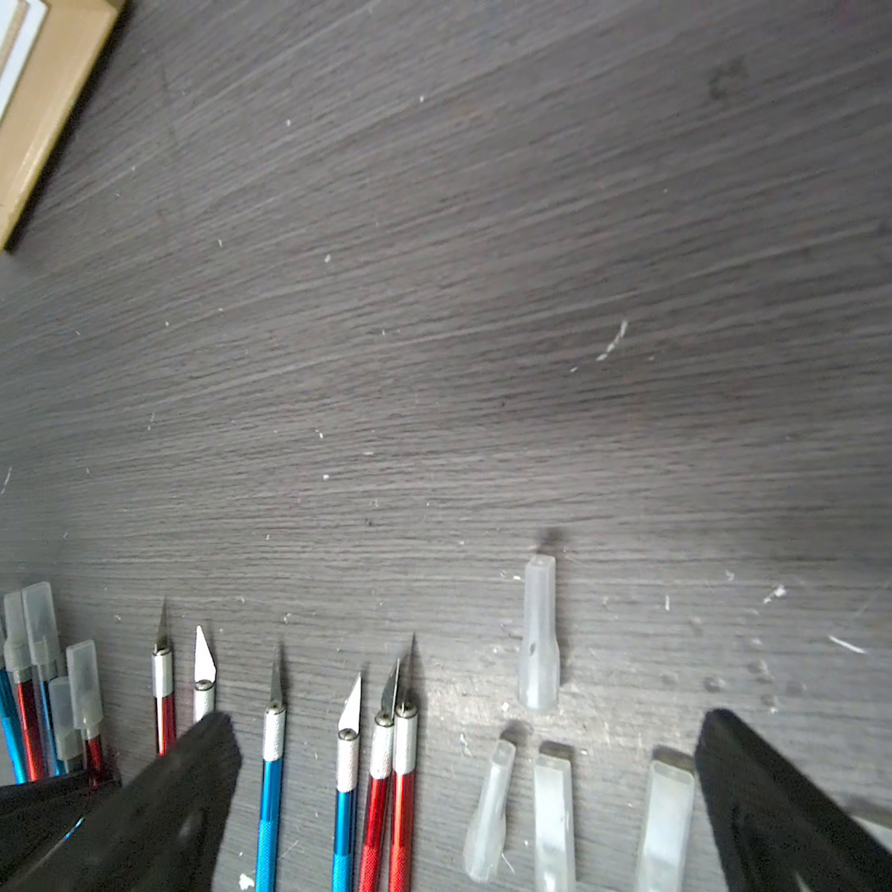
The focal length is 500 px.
Input: teleop check: sideways distance from claw to the translucent plastic cap near (82,673)?
Output: Left: 21.4 centimeters.
Input: How much do the fingers need to go left or right to get in line with the translucent protective cap near (538,670)?
Output: Right: 1.6 centimeters.
Input: How far forward must the end effector still travel before its fingertips draw even with the translucent plastic cap near (82,673)?
Output: 12.5 centimeters.
